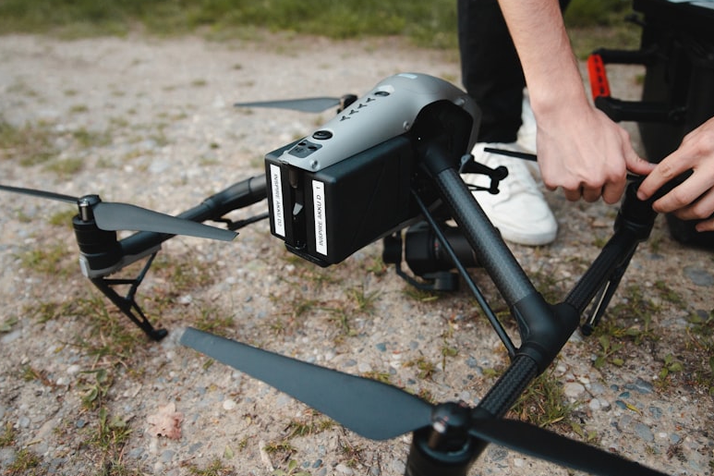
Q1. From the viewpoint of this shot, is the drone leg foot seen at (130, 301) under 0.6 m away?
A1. no

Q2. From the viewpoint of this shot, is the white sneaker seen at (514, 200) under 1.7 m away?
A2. yes

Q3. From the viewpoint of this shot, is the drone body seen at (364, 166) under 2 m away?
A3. yes

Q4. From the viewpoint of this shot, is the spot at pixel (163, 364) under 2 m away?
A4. yes

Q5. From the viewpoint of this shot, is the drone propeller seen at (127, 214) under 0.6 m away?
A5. no

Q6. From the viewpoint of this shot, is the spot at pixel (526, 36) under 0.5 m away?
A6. no

